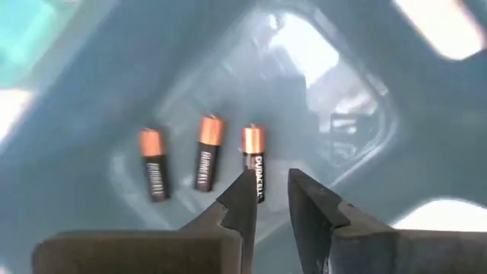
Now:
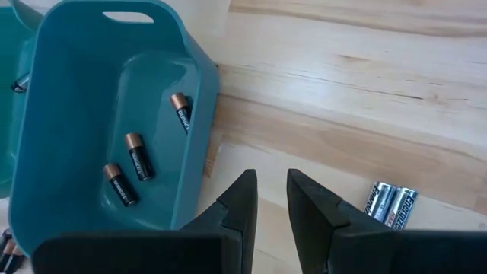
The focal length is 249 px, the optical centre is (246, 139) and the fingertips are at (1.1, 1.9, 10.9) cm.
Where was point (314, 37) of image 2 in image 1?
out of view
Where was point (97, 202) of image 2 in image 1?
[109, 170]
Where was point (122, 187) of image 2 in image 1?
[161, 177]
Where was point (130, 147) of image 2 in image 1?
[203, 139]
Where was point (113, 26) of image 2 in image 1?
out of view
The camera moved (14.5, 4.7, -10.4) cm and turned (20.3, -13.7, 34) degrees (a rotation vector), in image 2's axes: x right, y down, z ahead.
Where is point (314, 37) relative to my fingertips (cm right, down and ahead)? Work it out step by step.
In image 1: out of view, so can't triangulate
Depth by eye ≈ 20.4 cm
Right of the camera = (x − centre x) × depth ÷ focal length = (314 − 246) × 20.4 ÷ 249 = 5.6 cm
Down from the camera = (y − centre y) × depth ÷ focal length = (37 − 139) × 20.4 ÷ 249 = -8.4 cm
From the fingertips = (right, down, depth) − fingertips = (5.6, -8.4, 20.4) − (1.1, 1.9, 10.9) = (4.5, -10.3, 9.5) cm
Between the fingers? no
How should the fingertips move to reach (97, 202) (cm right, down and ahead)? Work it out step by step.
In image 1: (109, 170)
Lens distortion: small
With the camera's turn undone = (109, 170) rotated by (-20.3, 13.7, -34) degrees = (230, 319)
Parallax in x = 230 − 97 = 133 px
Pixels from centre = 230 − 246 = -16 px
Depth = (focal length × move right − pixels from centre × move ahead) ÷ parallax = (249 × 14.5 − (-16) × (-10.4)) ÷ 133 = (3610.5 − 166.4) ÷ 133 = 3444.1 ÷ 133 = 25.9 cm
Right of the camera ≈ -15.7 cm
Down from the camera ≈ 6.5 cm
From the fingertips = (right, down, depth) − fingertips = (-15.7, 6.5, 25.9) − (1.1, 1.9, 10.9) = (-16.8, 4.6, 15.0) cm
Between the fingers? no
